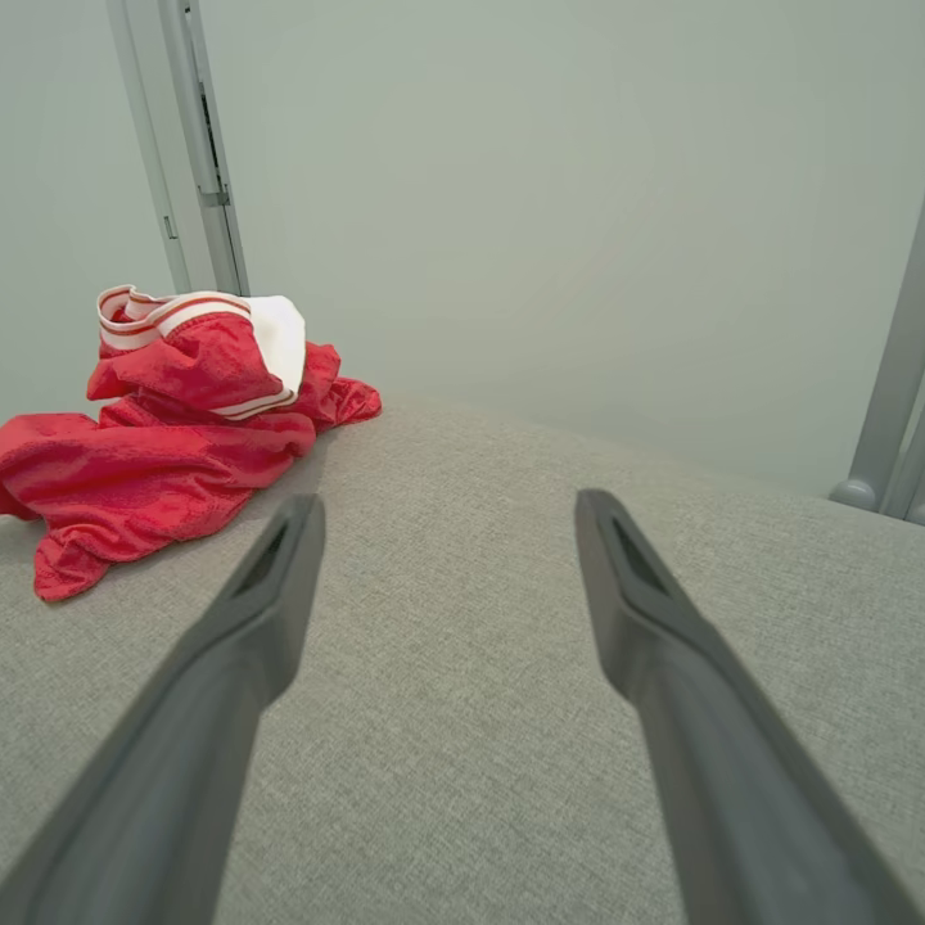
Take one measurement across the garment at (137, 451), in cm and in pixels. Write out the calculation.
True size: about 21.3 cm
Edge pixels: (39, 546), (292, 303)
Apparent size = sqrt((292 - 39)^2 + (546 - 303)^2) = 351 px
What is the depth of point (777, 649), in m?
0.258
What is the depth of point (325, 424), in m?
0.469
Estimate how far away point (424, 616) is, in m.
0.289
